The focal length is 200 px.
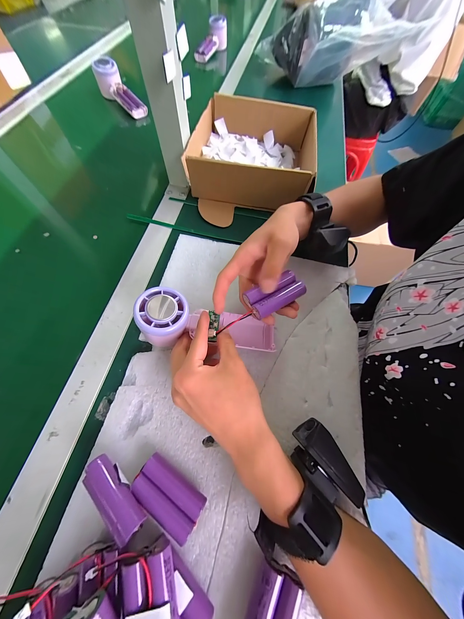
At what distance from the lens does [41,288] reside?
0.639 m

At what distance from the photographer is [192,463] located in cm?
20.7

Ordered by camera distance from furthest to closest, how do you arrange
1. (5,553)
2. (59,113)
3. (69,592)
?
(59,113)
(5,553)
(69,592)

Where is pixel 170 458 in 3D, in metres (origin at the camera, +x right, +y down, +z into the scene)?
(-0.063, 0.154, 0.207)

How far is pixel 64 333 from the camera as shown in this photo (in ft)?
2.280

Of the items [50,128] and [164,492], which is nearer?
[164,492]

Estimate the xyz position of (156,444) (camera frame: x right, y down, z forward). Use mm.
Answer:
(-79, 143, 211)

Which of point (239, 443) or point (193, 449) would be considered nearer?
point (239, 443)

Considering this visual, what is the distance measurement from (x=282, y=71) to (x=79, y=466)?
3.261ft

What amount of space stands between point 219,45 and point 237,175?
71.7 cm

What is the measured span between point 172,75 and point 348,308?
14.90 inches

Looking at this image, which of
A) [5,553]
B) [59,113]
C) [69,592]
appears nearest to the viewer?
[69,592]

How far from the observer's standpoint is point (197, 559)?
0.586ft

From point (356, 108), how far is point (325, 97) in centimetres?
50.6

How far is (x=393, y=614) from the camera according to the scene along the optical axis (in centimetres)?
13.3

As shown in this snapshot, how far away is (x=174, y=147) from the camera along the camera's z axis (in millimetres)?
321

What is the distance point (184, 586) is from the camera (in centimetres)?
15.6

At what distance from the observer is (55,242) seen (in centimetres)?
61.8

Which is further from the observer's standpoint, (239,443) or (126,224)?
(126,224)

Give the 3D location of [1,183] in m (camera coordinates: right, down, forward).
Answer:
(-0.534, -0.292, 0.464)

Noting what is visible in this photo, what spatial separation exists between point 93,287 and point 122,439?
0.695 meters

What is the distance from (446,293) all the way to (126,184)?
2.660 ft

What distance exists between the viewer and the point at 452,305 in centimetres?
18.8
